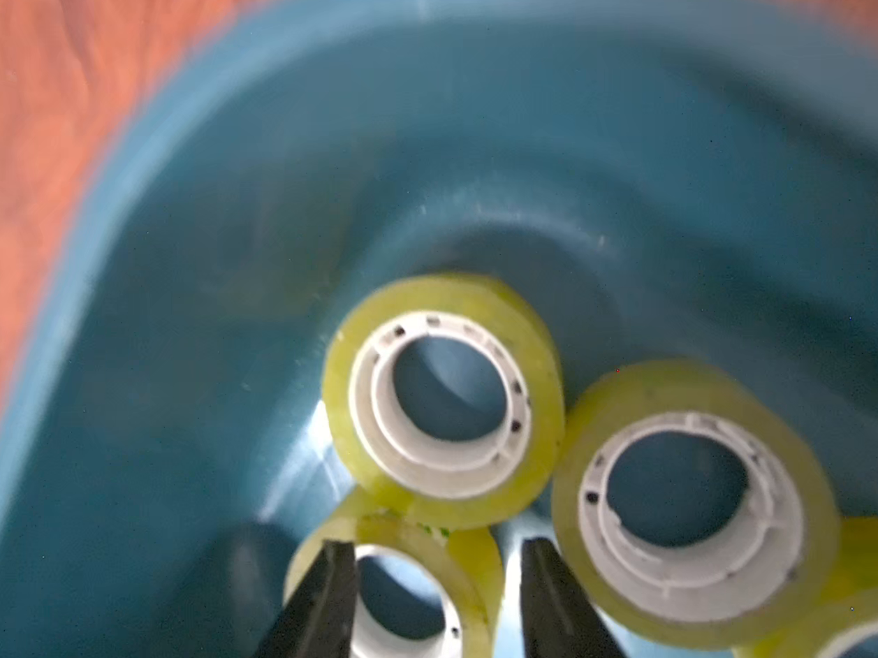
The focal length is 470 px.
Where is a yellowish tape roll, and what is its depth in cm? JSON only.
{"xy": [446, 482], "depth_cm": 9.6}
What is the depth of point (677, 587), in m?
0.089
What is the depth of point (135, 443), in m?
0.079
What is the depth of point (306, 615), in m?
0.075
